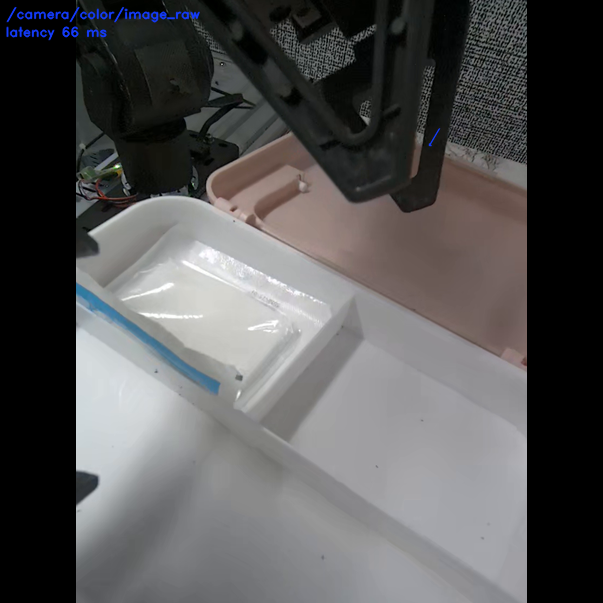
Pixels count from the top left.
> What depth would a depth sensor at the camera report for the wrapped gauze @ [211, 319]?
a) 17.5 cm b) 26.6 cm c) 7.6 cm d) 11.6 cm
a
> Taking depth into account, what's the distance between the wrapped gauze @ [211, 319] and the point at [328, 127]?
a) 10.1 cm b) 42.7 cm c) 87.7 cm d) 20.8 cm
a
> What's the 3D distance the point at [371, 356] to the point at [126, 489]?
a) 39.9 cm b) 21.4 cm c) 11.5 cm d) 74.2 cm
c
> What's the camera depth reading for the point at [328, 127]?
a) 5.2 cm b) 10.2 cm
b
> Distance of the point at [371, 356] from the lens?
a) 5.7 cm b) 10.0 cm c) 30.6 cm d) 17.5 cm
d
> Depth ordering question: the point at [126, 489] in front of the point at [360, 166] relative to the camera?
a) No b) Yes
a
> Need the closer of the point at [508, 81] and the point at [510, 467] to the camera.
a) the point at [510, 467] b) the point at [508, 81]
a
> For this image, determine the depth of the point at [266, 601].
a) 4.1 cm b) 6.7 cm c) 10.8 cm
c
